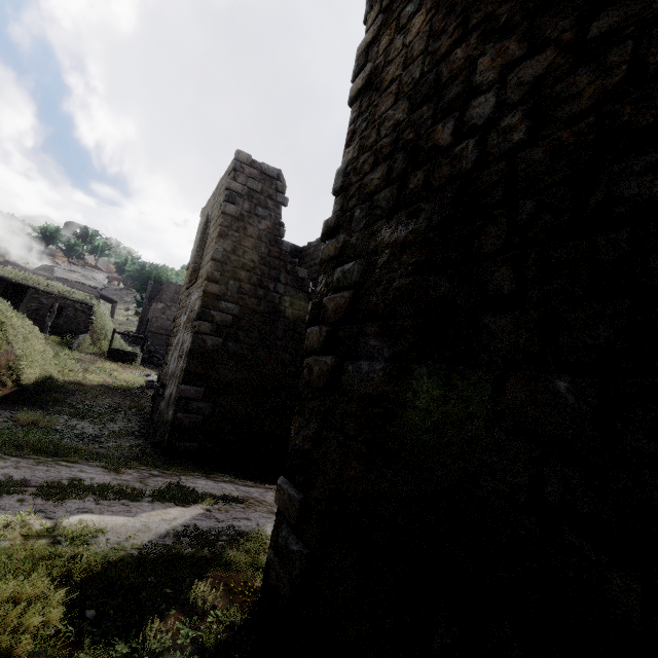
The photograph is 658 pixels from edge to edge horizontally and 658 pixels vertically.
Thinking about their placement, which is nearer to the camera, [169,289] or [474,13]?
[474,13]

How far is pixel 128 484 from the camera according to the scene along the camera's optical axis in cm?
650

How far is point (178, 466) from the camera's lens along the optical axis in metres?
8.75

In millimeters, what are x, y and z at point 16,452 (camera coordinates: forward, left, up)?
(6547, 6209, -2465)

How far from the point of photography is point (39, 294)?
2178 cm

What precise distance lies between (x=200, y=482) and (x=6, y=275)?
23.0m

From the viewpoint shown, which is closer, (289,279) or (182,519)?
(182,519)

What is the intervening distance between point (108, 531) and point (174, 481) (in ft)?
9.16

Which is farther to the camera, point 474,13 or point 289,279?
point 289,279

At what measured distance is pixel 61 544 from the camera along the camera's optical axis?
4.39 m

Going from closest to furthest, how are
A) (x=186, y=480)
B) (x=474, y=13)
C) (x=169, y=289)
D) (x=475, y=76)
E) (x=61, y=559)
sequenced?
1. (x=475, y=76)
2. (x=474, y=13)
3. (x=61, y=559)
4. (x=186, y=480)
5. (x=169, y=289)

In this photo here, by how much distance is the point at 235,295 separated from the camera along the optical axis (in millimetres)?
11320

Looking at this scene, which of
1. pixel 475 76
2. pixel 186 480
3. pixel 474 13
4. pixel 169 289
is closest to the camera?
pixel 475 76

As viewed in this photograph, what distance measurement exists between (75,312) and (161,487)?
69.3 ft

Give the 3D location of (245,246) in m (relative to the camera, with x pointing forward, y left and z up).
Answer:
(11.57, 2.95, 2.91)

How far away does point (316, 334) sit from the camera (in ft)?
14.7

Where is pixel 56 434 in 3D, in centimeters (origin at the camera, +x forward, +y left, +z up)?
(892, 740, -286)

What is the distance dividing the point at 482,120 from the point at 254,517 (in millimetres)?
7509

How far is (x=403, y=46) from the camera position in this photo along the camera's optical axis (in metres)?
4.38

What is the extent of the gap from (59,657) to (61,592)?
0.78 meters

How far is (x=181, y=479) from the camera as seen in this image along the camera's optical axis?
7.32 meters

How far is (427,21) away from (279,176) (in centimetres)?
913

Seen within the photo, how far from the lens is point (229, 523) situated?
6.17 metres
